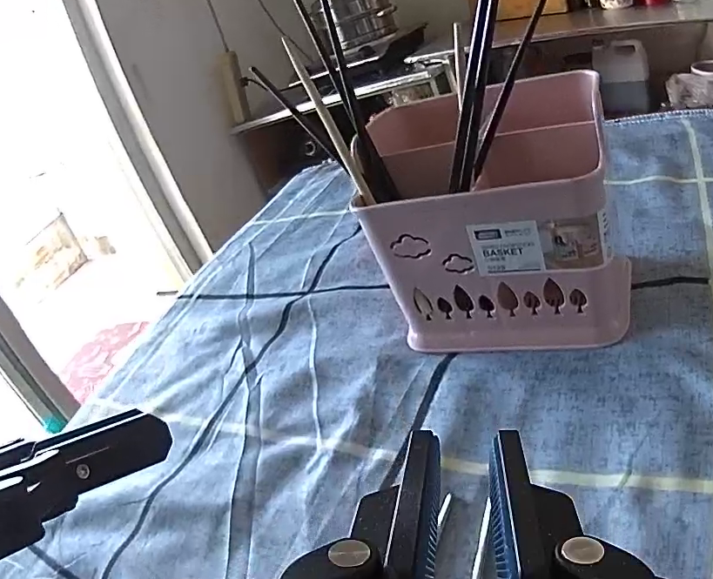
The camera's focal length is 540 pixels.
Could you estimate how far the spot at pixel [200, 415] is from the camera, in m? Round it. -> 0.39 metres
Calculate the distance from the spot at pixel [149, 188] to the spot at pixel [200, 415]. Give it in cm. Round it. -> 130 centimetres
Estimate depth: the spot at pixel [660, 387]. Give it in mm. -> 242 millimetres
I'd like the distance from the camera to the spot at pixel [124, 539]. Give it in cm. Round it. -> 31 centimetres
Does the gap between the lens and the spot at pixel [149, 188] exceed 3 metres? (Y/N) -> N
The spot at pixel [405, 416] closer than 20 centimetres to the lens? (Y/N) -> N
